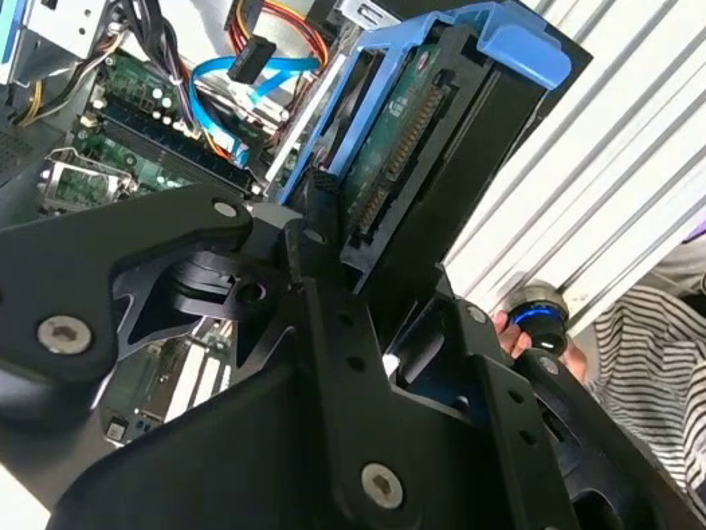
distance camera to the point at (44,93)	16.7 inches
distance camera to the point at (638,2)	15.9 inches
distance camera to the point at (391,458)	2.7 inches
distance camera to the point at (375,412)	2.9 inches
distance camera to the point at (282,78)	14.3 inches
distance camera to the point at (648,506)	3.6 inches
the point at (391,458) / the point at (44,93) distance	18.5 inches
